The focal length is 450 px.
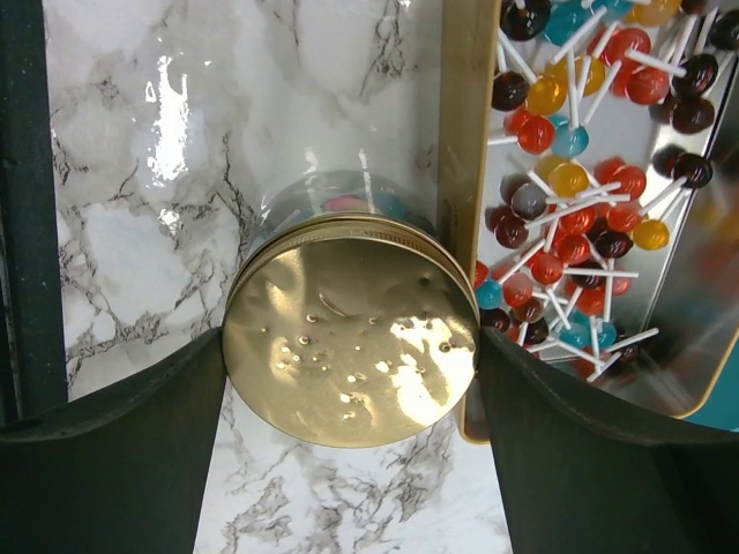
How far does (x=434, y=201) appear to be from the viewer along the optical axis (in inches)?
7.64

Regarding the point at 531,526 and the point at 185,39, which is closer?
the point at 531,526

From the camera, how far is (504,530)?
0.339 meters

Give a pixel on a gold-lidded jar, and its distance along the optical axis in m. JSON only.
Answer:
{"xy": [336, 196], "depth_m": 0.188}

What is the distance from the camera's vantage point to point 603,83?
0.562 ft

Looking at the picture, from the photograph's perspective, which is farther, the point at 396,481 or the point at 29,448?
the point at 396,481

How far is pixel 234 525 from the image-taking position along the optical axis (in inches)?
11.68

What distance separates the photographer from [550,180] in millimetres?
186

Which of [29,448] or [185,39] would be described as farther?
[185,39]

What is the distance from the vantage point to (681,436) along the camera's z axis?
0.062 m

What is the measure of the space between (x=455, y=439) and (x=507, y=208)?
0.499 ft

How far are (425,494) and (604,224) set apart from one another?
8.21 inches

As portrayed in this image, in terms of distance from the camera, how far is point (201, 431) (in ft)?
0.395

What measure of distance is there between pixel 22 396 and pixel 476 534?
0.308m

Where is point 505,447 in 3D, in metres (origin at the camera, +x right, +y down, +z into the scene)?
(0.035, 0.044, 0.119)

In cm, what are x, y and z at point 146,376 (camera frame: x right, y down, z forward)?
(-5.2, 2.2, 10.3)

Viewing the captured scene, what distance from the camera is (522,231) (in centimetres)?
19.3

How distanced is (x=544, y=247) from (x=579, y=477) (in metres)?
0.144
